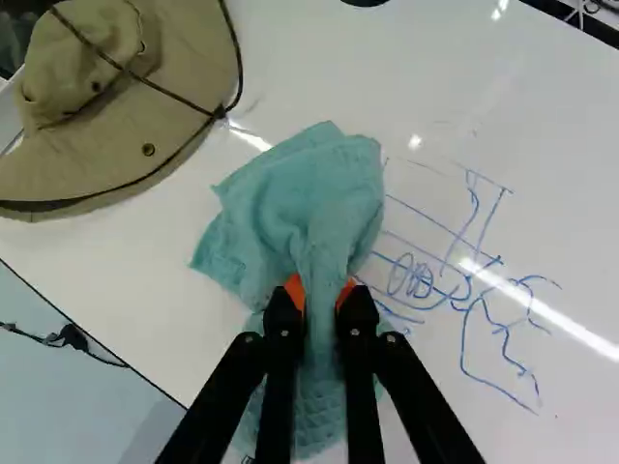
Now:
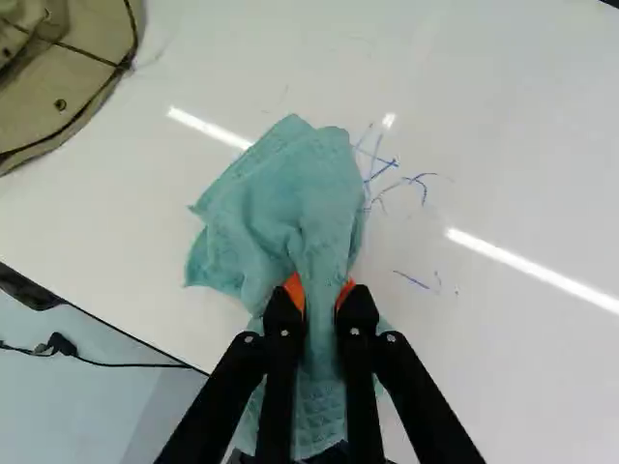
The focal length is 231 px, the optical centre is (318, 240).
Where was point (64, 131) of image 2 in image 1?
[149, 178]
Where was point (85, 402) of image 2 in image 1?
[88, 399]
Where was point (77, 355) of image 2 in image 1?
[87, 350]
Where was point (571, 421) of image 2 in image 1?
out of view
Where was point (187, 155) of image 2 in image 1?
hidden
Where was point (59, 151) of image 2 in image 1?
[141, 197]
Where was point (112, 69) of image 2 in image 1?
[206, 117]
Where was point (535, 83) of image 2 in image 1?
out of view
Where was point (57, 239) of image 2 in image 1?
[132, 296]
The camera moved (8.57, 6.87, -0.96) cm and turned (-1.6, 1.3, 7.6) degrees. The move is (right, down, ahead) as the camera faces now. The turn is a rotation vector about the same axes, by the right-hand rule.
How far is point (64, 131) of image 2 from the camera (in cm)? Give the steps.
Match in image 1: (149, 178)
Lens distortion: too large to triangulate
Estimated depth ≈ 23.3 cm
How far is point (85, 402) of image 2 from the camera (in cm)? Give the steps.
Match in image 1: (88, 399)
Lens distortion: too large to triangulate
Estimated depth ≈ 84.1 cm
